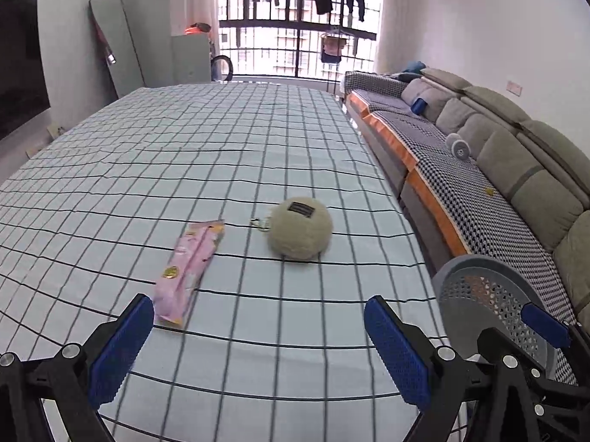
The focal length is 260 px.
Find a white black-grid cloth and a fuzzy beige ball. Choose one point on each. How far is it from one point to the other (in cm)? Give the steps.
White black-grid cloth: pixel (272, 392), depth ≈ 16.8 cm
Fuzzy beige ball: pixel (301, 231), depth ≈ 25.0 cm
Difference across the image ≈ 12.2 cm
Depth difference = 25.0 - 16.8 = 8.2 cm
Distance = sqrt(difference across the image^2 + depth difference^2) = sqrt(12.2^2 + 8.2^2) = 14.7 cm
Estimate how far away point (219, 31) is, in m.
2.994
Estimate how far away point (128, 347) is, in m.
0.080
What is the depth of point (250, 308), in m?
0.224
